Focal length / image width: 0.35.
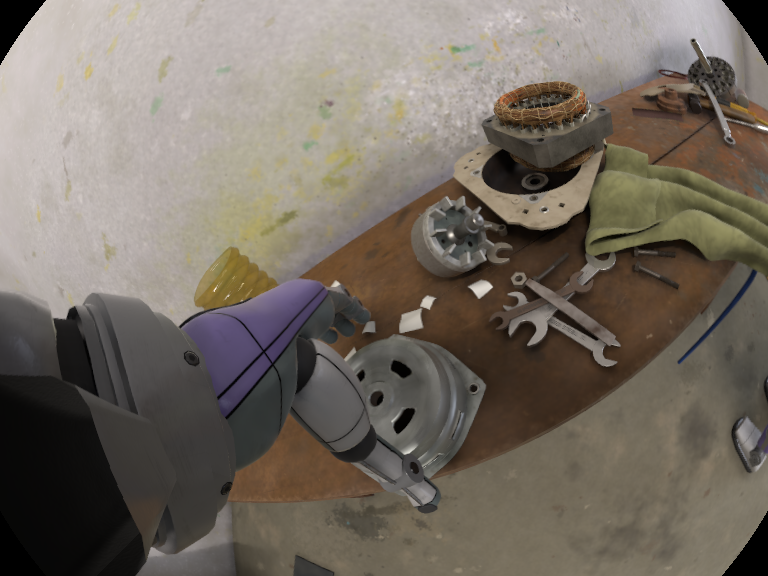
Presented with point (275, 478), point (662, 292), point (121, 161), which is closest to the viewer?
point (662, 292)

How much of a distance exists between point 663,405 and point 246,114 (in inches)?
43.30

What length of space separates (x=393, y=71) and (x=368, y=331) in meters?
0.34

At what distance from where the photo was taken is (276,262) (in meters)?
0.46

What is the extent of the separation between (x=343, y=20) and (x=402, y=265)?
34.2cm

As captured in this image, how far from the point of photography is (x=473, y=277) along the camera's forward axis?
0.25 metres

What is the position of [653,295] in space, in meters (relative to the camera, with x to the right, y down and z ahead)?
(0.208, 0.006, 0.131)

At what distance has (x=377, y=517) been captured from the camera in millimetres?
641

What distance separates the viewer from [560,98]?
0.649 ft

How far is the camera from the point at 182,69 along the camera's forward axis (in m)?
0.20

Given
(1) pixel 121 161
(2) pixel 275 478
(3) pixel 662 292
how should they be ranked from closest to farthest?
(3) pixel 662 292 < (2) pixel 275 478 < (1) pixel 121 161

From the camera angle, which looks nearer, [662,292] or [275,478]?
[662,292]

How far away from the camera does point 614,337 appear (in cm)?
13.5

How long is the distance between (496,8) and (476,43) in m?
0.08

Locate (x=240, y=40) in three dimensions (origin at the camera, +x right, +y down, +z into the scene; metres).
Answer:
(-0.189, -0.325, 0.206)

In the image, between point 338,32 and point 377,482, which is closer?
point 377,482

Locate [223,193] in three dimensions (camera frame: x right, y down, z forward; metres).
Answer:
(-0.253, -0.149, 0.351)

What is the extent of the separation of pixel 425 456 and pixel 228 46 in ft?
1.62

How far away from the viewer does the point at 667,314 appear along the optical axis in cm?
11.7

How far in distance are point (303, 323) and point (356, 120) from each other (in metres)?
0.34

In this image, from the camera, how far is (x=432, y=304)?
255 mm

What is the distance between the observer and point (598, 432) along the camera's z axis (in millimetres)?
474
